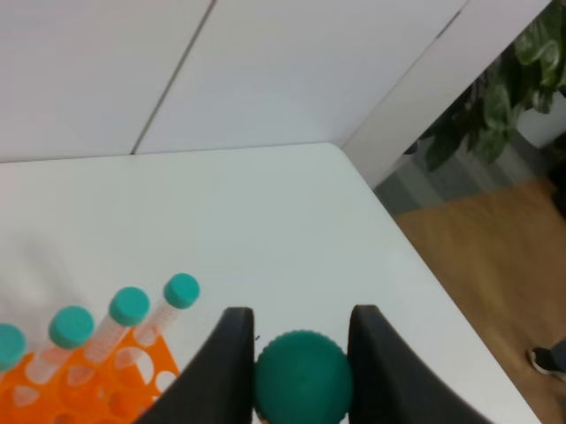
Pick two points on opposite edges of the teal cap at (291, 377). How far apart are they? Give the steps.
Real span ≈ 2.0 cm
Opposite edges: (255, 377), (352, 377)
Apparent span = 352 − 255 = 97 px
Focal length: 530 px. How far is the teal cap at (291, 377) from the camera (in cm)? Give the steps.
Depth = focal length × real span ÷ apparent span = 530 × 2.0 ÷ 97 = 10.9 cm
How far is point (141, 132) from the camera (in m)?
0.51
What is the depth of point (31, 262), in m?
0.40
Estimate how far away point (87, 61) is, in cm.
40.7
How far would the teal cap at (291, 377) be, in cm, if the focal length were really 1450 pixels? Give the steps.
Depth = focal length × real span ÷ apparent span = 1450 × 2.0 ÷ 97 = 29.9 cm
